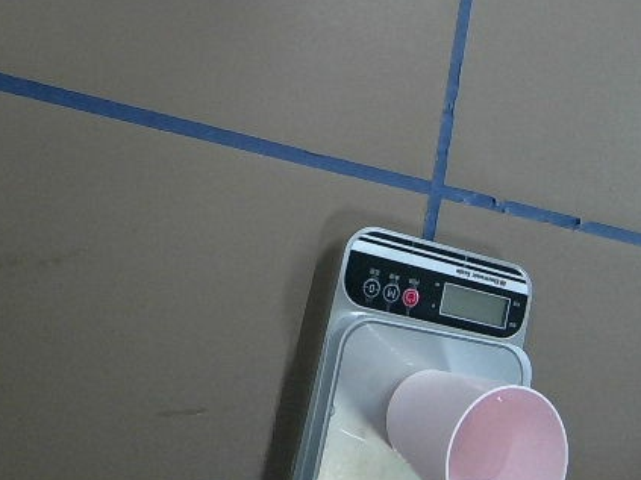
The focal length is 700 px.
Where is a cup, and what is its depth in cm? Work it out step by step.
Location: (431, 423)
Edges: (388, 434), (564, 434)
Size in the image = 564 - 388 = 176 px
Real size: about 9.8 cm
Depth = focal length * real size / size in the image = 700 * 9.8 / 176 = 39.0 cm
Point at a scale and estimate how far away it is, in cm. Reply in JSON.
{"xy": [420, 303], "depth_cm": 46.4}
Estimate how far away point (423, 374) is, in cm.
43.1
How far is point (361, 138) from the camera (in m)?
0.479
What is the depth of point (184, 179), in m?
0.434
